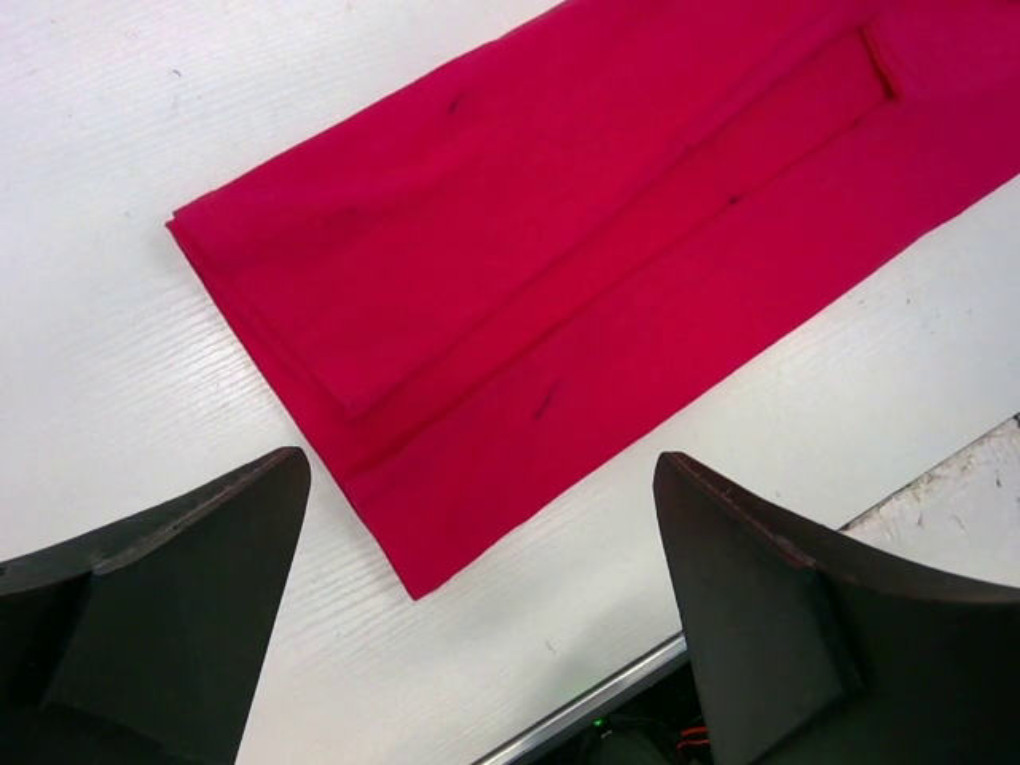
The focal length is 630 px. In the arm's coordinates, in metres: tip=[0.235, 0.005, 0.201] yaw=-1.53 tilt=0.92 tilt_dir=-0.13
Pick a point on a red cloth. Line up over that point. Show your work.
Red cloth: pixel (494, 274)
Spot straight below the gripper: (419, 432)
Gap right in the image: about 0.039 m
Gap up in the image: about 0.083 m
Image right, in the arm's axes = (cos(yaw), sin(yaw)) = (cos(-1.53), sin(-1.53)) = (0.041, -0.999)
Image up, in the arm's axes = (-sin(yaw), cos(yaw)) = (0.999, 0.041)
Move = gap right * image right + gap up * image up = 0.039 * (0.041, -0.999) + 0.083 * (0.999, 0.041) = (0.085, -0.036) m
New position = tip + move = (0.235, 0.005) + (0.085, -0.036) = (0.320, -0.031) m
Distance to move = sqrt(0.085^2 + (-0.036)^2) = 0.092 m
Lined up already (within 0.02 m)? 0.092 >= 0.02, so no
